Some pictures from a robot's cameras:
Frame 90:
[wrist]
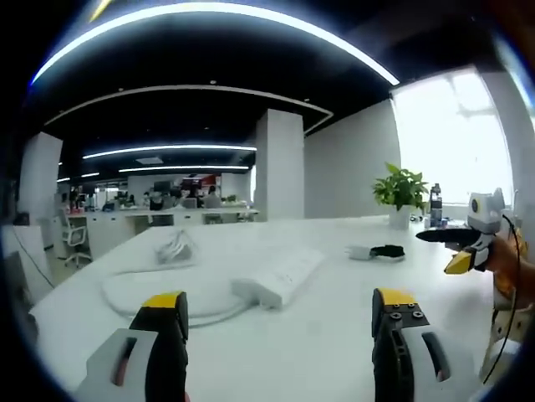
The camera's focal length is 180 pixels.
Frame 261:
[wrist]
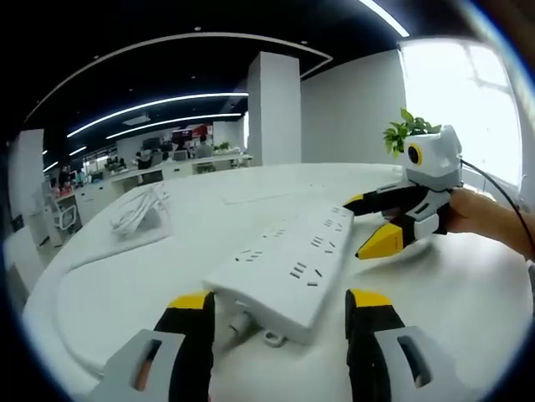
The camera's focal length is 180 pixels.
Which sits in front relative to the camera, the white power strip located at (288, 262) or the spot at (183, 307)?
the spot at (183, 307)
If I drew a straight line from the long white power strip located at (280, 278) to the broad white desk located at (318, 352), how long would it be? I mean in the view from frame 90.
5.4 in
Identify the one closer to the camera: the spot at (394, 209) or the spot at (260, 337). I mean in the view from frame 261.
the spot at (260, 337)
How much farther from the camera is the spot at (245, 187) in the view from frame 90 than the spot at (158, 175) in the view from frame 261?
125.9 in
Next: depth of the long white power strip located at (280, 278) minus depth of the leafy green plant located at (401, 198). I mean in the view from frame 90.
-21.0 in
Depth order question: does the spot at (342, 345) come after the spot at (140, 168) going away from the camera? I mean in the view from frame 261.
no
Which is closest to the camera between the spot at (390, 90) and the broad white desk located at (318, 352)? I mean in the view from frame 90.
the broad white desk located at (318, 352)
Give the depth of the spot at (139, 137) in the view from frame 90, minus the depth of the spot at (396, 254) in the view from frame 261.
130.3 in
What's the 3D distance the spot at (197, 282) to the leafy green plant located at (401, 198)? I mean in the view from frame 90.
39.1 in
